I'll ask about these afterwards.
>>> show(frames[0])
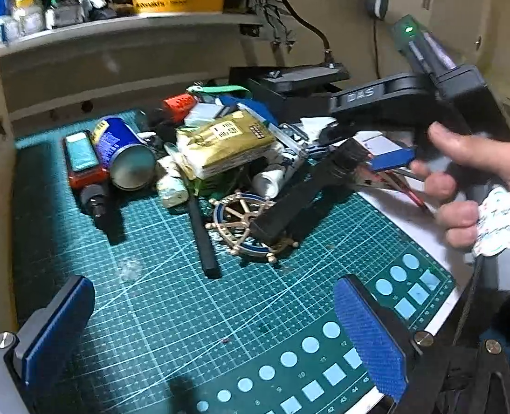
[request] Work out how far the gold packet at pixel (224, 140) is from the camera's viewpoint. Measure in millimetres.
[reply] 233
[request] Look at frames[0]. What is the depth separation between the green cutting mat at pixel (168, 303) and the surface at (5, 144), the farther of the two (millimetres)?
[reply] 48
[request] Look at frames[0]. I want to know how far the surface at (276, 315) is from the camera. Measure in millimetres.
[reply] 174
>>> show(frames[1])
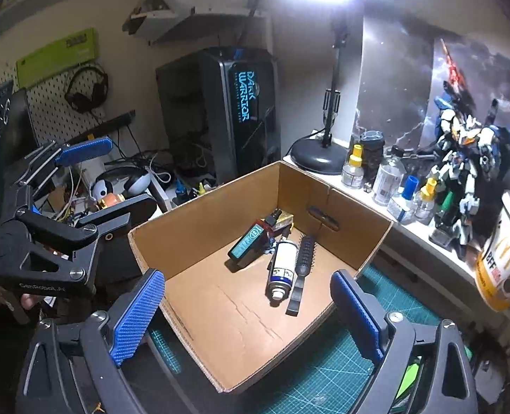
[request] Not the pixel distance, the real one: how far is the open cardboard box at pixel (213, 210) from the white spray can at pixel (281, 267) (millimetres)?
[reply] 161
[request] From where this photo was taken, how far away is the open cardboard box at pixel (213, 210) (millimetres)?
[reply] 395
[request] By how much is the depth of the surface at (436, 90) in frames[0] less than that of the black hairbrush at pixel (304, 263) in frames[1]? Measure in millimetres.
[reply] 267
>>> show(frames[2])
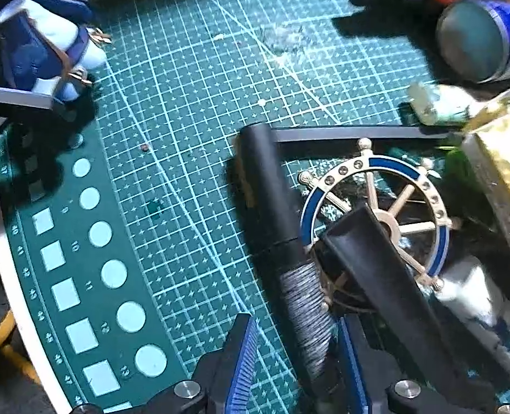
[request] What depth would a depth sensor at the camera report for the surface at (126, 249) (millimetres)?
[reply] 129
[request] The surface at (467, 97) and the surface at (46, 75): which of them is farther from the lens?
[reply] surface at (467, 97)
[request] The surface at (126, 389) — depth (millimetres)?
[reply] 120
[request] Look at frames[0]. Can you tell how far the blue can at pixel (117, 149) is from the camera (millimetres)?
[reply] 215
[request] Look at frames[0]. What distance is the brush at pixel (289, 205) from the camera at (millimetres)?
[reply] 226
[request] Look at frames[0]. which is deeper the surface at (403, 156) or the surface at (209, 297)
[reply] surface at (403, 156)
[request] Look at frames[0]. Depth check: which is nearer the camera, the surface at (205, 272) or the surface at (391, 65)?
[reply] surface at (205, 272)
